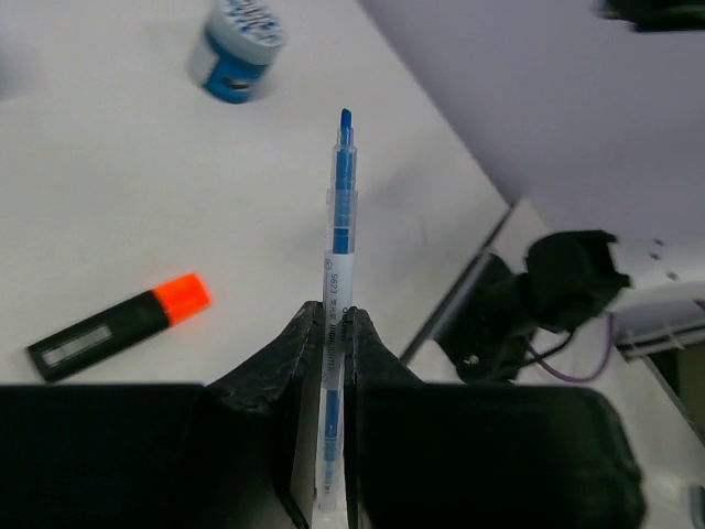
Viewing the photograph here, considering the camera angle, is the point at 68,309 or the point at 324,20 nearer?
the point at 68,309

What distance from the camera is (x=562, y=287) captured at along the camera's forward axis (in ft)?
1.28

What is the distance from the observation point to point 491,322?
0.47 metres

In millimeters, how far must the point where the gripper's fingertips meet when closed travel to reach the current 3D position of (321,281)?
232

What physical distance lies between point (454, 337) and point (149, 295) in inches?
11.62

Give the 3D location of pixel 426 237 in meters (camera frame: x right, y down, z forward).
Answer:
(0.087, -0.036, 0.506)

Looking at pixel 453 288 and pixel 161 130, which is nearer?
pixel 161 130

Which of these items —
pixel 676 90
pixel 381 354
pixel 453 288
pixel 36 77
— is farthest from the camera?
pixel 676 90

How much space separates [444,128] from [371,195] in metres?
0.25

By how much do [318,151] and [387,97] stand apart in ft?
0.63

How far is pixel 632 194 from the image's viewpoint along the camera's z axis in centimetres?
62.1

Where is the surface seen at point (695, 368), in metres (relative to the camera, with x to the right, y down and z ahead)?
(2.441, 0.712, 3.043)

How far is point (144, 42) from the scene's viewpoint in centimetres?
37.1

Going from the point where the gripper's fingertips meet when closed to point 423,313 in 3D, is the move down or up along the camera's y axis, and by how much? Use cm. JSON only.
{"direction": "down", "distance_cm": 3.0}

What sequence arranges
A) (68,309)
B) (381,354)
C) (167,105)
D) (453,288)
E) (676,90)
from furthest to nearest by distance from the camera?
(676,90), (453,288), (167,105), (68,309), (381,354)

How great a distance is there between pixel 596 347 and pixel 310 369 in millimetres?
691

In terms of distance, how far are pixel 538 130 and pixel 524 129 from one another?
1.9cm

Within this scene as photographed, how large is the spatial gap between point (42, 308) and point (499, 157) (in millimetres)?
641

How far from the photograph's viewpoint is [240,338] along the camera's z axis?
0.31 m

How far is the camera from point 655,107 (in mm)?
558

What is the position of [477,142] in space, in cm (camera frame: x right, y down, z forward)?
(20.2, -20.4, 69.8)

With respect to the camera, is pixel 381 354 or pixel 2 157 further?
pixel 2 157

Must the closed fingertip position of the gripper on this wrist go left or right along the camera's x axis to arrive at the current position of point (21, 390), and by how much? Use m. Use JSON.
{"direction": "left", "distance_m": 0.021}

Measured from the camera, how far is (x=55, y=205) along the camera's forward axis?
27.2 centimetres

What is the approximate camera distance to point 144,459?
0.03m

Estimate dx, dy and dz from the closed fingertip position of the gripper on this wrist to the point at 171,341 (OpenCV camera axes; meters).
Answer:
(-0.112, 0.031, 0.132)

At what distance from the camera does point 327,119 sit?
1.588 ft
